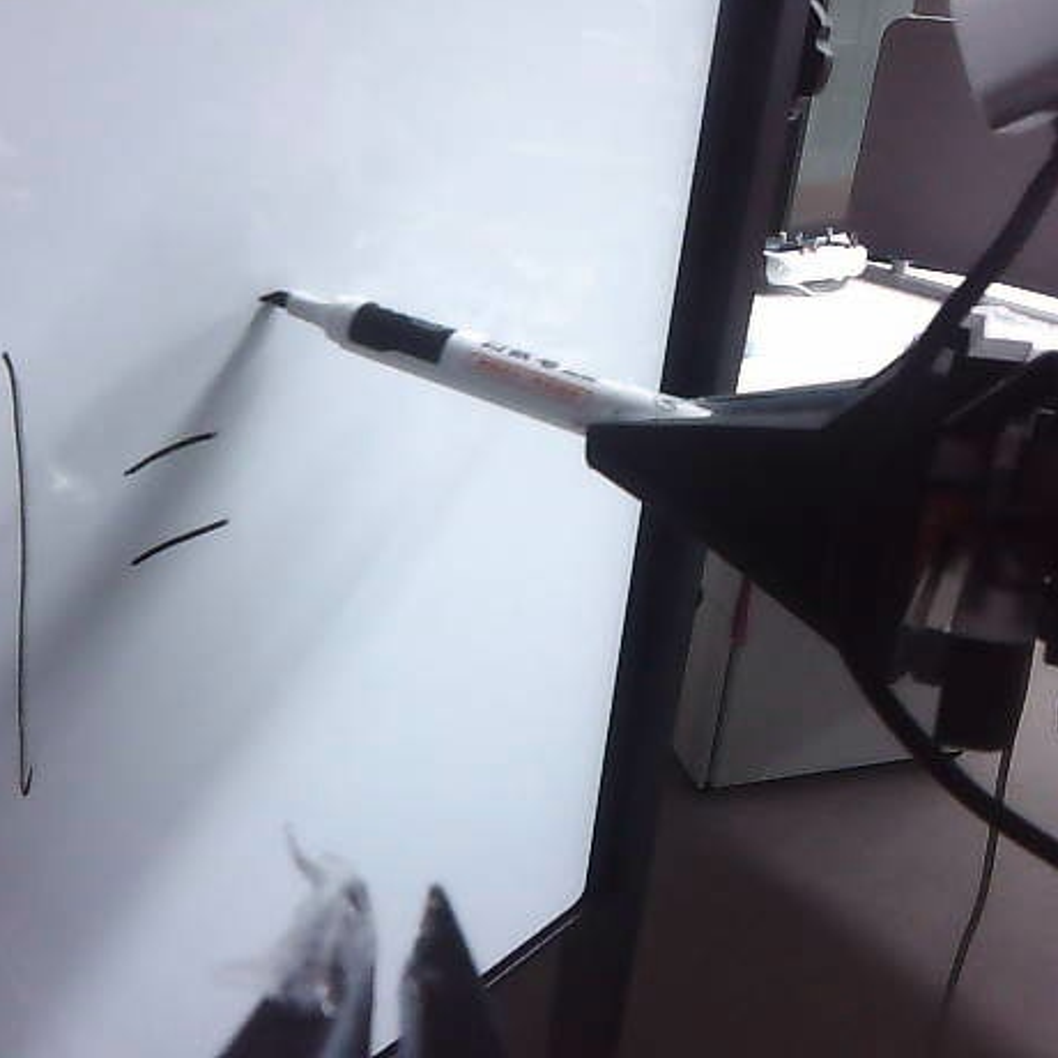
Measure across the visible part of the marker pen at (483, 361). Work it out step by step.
Actual span ≈ 1.4 cm
Opposite edges: (473, 394), (491, 340)
Span in the image = √((491 - 473)² + (394 - 340)²) = 57 px
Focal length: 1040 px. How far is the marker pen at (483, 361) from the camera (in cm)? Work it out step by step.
Distance from the camera = focal length · actual span / span in the image = 1040 · 1.4 / 57 = 25.5 cm
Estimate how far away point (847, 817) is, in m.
1.603
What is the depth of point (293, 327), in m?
0.303
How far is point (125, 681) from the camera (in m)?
0.307
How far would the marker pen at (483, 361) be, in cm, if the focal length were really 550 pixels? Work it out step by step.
Distance from the camera = focal length · actual span / span in the image = 550 · 1.4 / 57 = 13.5 cm
